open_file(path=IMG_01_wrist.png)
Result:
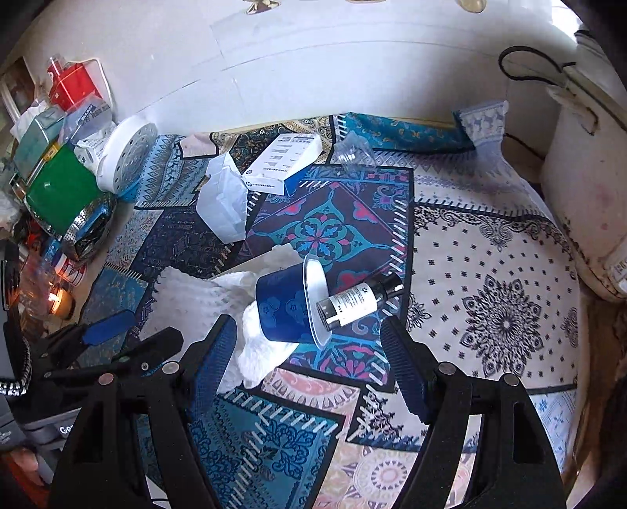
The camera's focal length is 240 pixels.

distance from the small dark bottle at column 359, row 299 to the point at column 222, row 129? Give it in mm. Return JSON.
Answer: {"estimate_mm": 400}
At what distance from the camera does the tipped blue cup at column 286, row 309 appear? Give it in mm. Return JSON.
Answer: {"estimate_mm": 154}
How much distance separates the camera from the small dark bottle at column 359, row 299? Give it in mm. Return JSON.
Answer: {"estimate_mm": 181}
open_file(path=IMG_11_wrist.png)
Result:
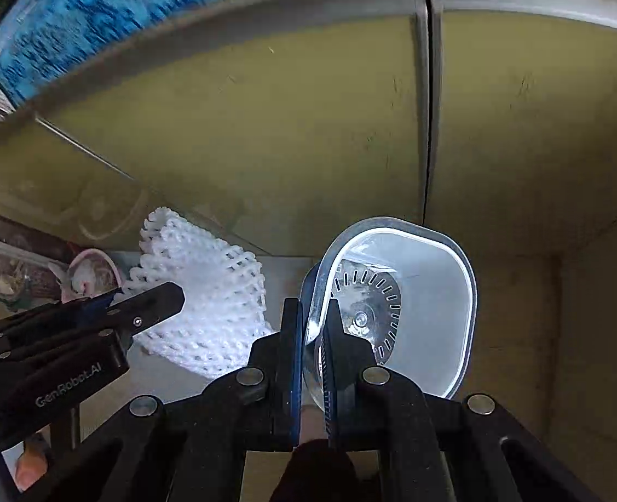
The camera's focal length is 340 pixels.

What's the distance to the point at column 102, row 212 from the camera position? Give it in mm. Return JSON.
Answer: {"estimate_mm": 496}
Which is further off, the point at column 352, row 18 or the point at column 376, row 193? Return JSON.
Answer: {"estimate": "point at column 376, row 193"}
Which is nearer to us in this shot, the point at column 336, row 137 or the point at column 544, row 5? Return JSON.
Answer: {"estimate": "point at column 544, row 5"}
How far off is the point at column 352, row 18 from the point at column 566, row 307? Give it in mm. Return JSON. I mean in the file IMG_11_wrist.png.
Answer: {"estimate_mm": 696}
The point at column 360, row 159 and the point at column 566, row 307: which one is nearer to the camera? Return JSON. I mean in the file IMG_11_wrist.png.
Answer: {"estimate": "point at column 360, row 159"}
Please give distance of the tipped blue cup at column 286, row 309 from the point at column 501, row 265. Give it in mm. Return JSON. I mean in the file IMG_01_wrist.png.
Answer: {"estimate_mm": 214}
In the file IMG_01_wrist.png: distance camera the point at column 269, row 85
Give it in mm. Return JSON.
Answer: {"estimate_mm": 300}
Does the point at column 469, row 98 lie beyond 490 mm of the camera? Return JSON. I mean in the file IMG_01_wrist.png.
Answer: {"estimate": false}
